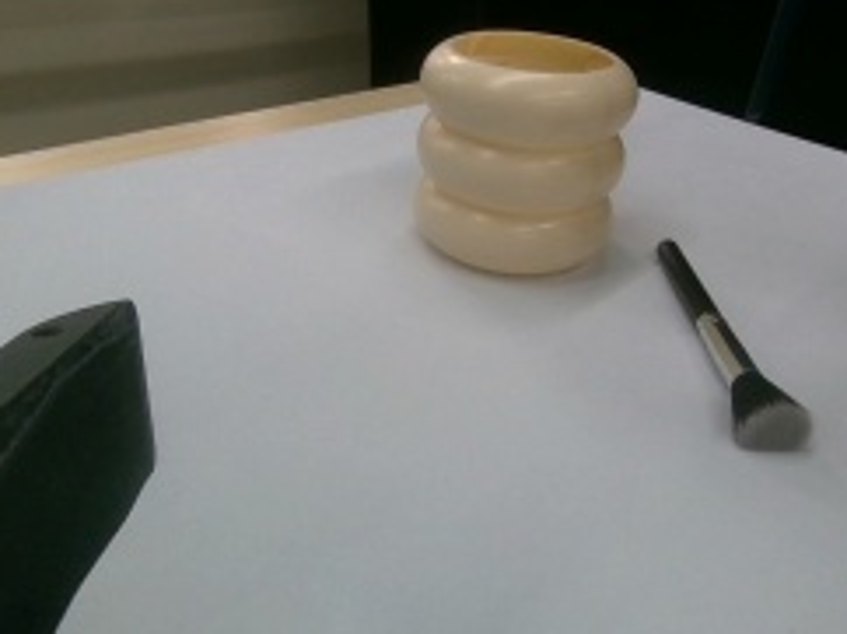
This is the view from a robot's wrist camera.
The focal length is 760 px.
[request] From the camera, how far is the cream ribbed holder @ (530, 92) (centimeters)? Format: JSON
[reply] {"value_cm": 31.8}
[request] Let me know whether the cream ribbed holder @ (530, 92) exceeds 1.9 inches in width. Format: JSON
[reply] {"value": true}
